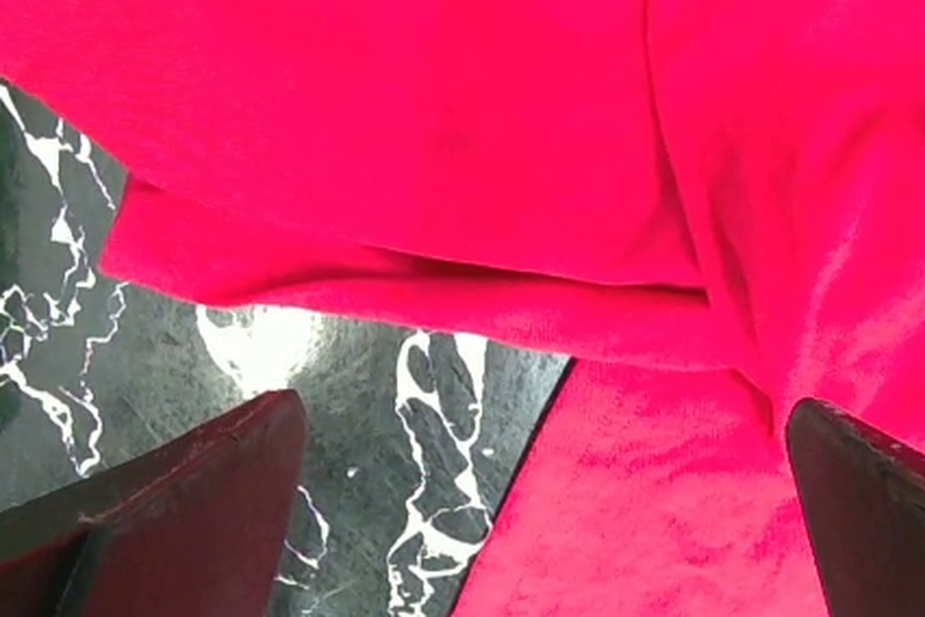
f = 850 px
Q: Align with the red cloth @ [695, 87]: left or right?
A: right
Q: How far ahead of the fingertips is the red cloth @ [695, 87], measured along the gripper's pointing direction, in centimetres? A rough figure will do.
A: 9
